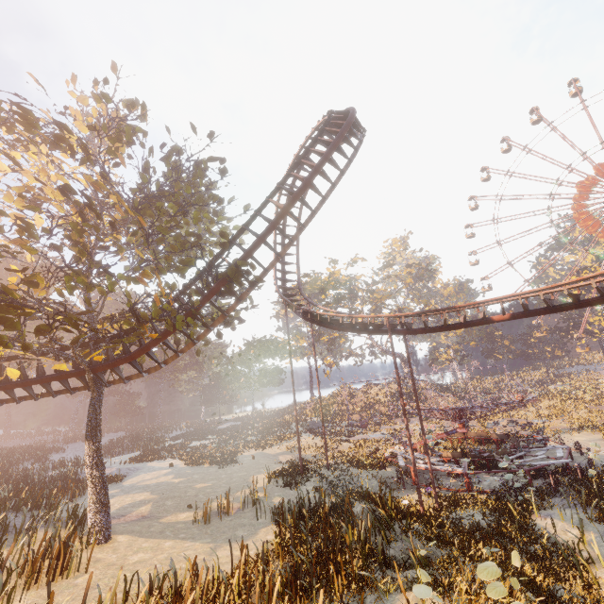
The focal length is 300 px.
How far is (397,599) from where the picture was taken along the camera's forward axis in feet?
25.2

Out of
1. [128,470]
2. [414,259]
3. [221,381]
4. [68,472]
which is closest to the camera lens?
[68,472]

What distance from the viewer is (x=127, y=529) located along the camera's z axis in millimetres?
13938

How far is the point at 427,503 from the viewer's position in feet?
51.6

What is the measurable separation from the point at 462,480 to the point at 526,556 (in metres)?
6.51

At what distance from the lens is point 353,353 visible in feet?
208

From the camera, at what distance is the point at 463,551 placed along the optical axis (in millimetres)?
9672

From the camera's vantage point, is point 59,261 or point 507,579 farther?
point 59,261

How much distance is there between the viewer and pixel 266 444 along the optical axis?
31.5m

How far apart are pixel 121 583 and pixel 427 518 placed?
10510 mm

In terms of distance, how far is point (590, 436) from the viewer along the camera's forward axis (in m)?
24.2

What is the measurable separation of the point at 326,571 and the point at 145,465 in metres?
25.1

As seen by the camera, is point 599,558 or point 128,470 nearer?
point 599,558

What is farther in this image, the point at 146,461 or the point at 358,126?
the point at 146,461

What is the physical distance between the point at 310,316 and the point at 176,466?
61.5ft

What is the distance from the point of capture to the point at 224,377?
59.5m

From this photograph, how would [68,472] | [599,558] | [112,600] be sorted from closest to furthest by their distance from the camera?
[112,600]
[599,558]
[68,472]

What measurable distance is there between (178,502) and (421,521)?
44.4 ft

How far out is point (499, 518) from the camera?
13.6m

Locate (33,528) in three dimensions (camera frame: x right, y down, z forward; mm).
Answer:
(-10627, 8984, 11953)

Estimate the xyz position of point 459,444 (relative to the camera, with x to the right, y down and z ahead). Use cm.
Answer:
(1324, 1204, 2544)

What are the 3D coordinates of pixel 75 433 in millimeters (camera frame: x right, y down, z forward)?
(-44060, 25557, 58625)

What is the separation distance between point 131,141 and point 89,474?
13.9 meters
